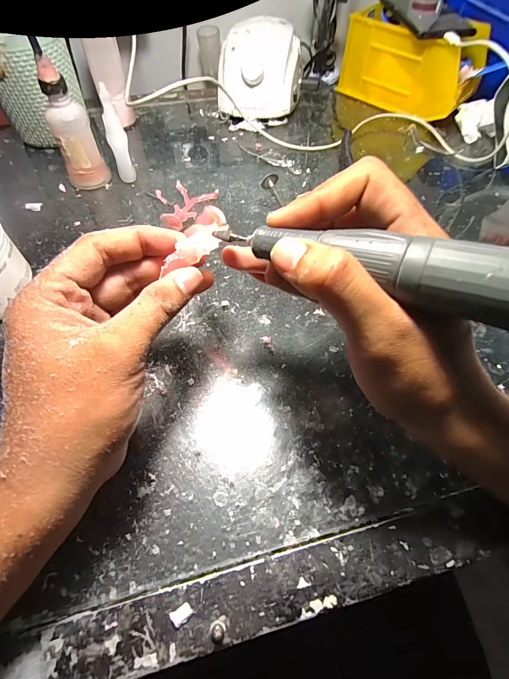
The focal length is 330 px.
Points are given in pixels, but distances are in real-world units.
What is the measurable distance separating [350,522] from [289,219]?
17.9 cm

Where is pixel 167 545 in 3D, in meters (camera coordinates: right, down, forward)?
(-0.050, 0.119, 0.193)

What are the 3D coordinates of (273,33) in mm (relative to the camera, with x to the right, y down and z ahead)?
(24, -388, 424)

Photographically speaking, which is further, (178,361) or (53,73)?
(53,73)

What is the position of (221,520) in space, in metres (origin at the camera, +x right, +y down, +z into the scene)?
(-0.020, 0.109, 0.200)

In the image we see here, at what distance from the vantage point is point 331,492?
210 millimetres

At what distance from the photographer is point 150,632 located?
0.571 ft

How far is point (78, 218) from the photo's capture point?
0.341 m

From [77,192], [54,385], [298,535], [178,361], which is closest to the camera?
[54,385]

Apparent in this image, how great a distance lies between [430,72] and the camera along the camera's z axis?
417mm

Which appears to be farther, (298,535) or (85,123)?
(85,123)

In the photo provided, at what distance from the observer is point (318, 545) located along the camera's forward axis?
19.7 centimetres

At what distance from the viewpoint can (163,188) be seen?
371 mm

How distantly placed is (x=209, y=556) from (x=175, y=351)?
0.139 m

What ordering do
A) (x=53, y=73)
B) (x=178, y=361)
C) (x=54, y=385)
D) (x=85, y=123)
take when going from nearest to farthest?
(x=54, y=385), (x=178, y=361), (x=53, y=73), (x=85, y=123)

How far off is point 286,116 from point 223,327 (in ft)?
1.150

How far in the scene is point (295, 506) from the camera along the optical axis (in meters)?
0.206

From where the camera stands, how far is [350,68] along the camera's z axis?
47.4 cm

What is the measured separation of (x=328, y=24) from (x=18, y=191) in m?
0.446

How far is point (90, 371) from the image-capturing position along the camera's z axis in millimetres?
144

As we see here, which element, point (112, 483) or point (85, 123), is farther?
point (85, 123)

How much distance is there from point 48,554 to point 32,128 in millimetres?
438

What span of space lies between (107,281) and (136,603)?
176mm
